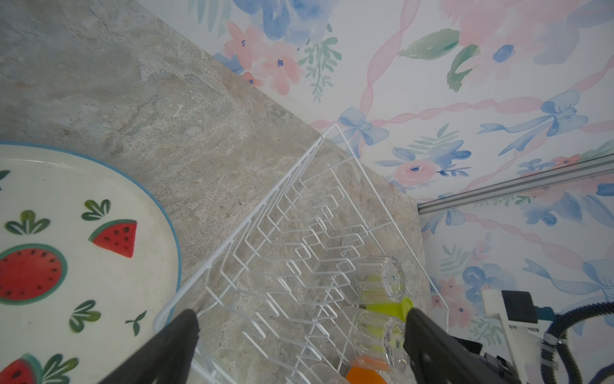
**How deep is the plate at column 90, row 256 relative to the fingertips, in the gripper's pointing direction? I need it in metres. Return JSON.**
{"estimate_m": 0.086}

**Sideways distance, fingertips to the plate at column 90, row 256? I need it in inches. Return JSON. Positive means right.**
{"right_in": -7.2}

